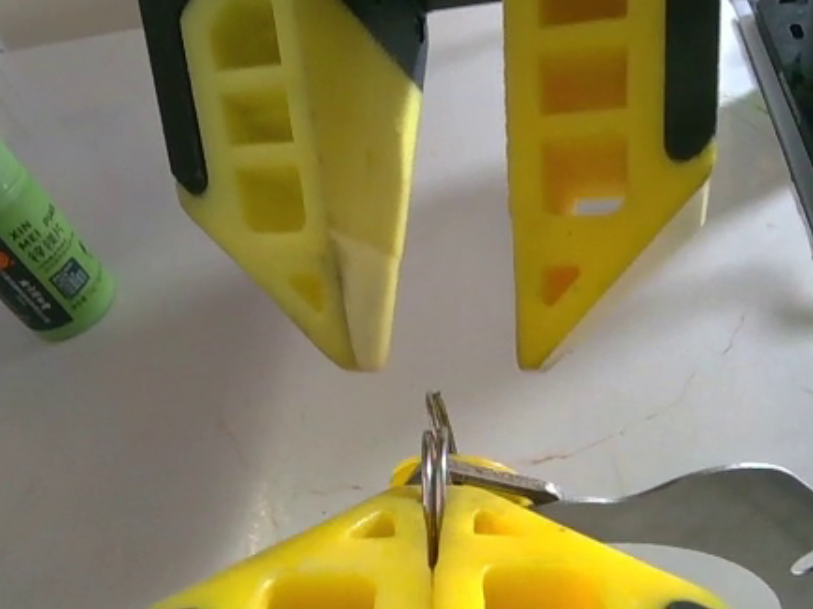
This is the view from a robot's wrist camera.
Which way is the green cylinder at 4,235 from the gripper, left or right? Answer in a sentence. To center on the green cylinder at 4,235, the arm must translate left.
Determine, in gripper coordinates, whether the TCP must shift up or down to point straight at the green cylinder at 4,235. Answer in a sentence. In gripper coordinates, pointing straight at the green cylinder at 4,235 requires the gripper to move down.
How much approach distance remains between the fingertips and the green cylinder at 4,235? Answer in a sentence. The approach-axis offset between the TCP and the green cylinder at 4,235 is 9.6 inches.
